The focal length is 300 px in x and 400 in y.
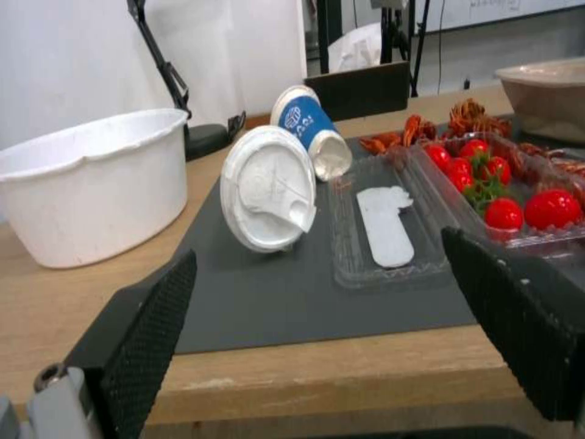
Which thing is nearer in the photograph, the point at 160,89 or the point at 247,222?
the point at 247,222

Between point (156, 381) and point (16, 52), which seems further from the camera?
point (16, 52)

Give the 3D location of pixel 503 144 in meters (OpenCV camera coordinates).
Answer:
(0.243, -0.068, 0.338)

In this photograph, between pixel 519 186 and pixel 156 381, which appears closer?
pixel 156 381

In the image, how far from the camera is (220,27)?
2.365ft

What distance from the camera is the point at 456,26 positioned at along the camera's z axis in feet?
7.463

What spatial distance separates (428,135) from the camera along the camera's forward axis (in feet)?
1.422

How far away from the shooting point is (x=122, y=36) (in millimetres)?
735

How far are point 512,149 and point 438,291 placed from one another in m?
0.199

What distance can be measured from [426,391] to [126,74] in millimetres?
859

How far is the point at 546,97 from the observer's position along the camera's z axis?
1.248 feet

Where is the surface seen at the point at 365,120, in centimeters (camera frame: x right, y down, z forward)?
(16.1, -16.8, 65.1)

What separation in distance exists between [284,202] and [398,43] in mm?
2052

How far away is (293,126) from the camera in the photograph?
1.372 feet

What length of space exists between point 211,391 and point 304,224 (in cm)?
12.8

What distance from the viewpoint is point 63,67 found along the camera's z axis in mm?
764

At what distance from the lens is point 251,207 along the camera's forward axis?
0.855 ft
